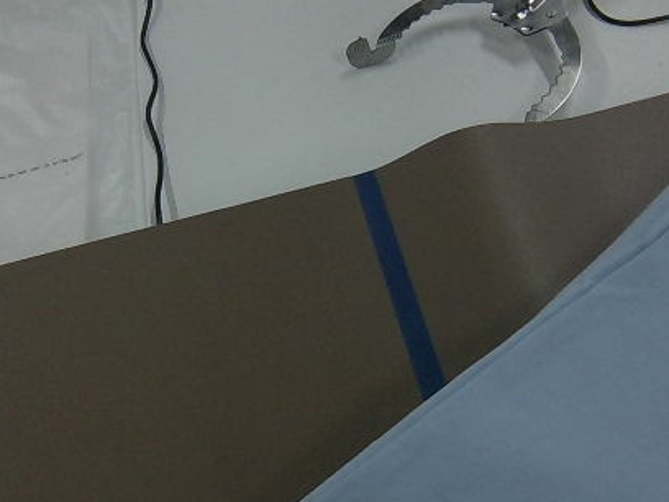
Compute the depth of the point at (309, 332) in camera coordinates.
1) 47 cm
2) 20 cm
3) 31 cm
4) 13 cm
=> 3
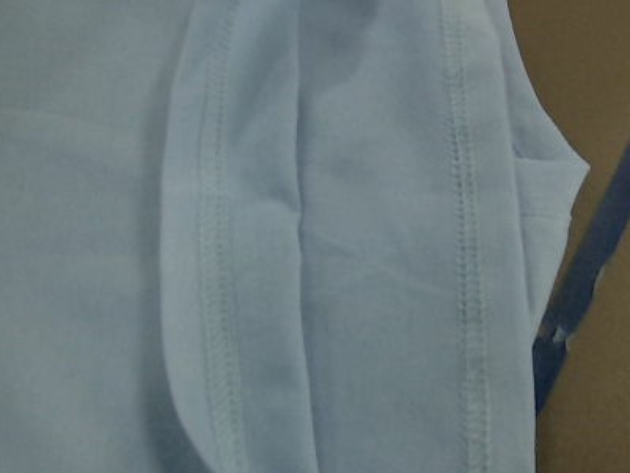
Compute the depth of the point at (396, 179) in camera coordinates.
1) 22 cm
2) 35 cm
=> 1
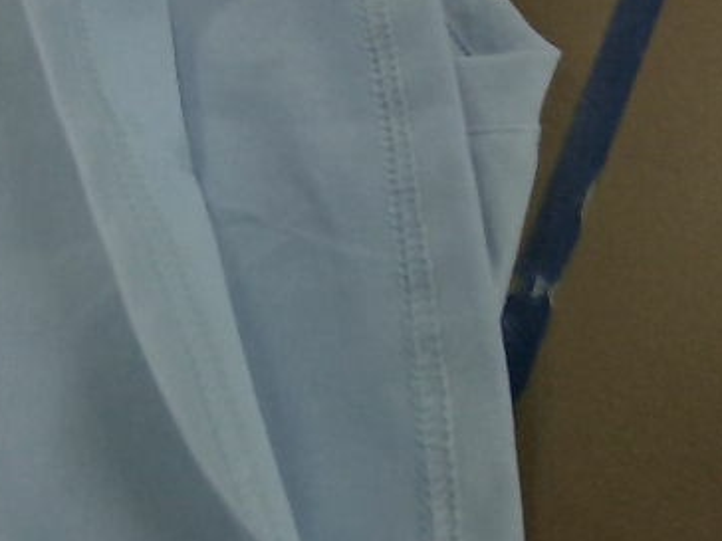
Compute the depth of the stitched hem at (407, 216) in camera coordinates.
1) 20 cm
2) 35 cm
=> 1
